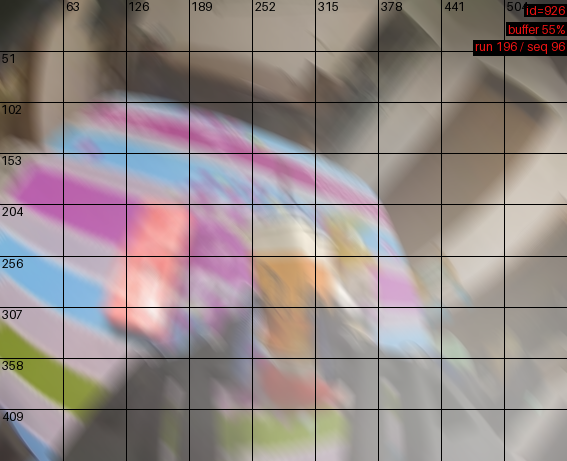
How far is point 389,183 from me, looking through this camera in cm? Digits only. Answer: 186.9
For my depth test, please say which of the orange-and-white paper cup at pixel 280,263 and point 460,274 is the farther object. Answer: point 460,274
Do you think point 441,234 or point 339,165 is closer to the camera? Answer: point 441,234
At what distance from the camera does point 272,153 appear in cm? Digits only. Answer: 46.1
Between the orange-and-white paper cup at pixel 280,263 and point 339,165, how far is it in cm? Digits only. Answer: 256.6
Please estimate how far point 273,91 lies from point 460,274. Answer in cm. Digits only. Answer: 154.8
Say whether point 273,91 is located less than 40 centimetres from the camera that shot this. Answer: No.
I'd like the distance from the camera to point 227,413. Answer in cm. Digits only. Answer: 15.2
